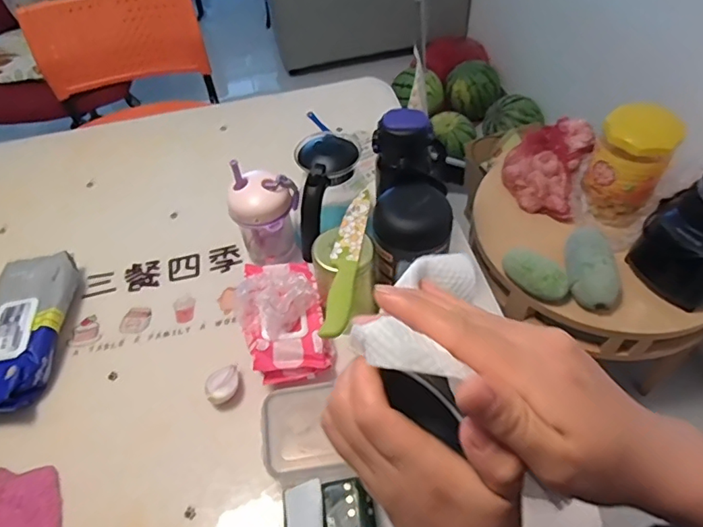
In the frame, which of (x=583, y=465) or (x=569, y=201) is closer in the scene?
(x=583, y=465)

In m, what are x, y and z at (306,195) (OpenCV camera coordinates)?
(-0.063, -0.096, 0.743)

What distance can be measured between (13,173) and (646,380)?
1.658 metres

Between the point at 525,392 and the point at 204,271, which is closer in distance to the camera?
the point at 525,392

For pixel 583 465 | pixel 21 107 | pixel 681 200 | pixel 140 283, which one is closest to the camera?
pixel 583 465

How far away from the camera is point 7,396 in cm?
68.5

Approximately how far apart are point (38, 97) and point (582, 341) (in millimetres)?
1672

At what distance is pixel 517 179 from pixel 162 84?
1.145 meters

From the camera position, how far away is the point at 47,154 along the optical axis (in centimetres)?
107.6

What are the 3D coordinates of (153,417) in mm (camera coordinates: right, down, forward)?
(-266, 207, 706)

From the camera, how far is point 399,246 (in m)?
0.703

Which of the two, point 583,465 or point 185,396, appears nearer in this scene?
point 583,465

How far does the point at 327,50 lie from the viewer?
95.92 inches

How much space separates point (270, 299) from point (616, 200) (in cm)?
87.7

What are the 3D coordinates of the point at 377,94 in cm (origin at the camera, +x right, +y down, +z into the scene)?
(5.6, -36.7, 114.6)

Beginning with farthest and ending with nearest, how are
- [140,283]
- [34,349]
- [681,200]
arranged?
1. [681,200]
2. [140,283]
3. [34,349]

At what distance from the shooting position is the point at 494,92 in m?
2.184

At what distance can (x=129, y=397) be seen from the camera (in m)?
0.727

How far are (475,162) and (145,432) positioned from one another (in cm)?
139.0

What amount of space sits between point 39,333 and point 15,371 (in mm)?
64

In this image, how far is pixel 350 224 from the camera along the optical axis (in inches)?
28.28

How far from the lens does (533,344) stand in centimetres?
23.6

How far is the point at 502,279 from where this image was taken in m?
1.191
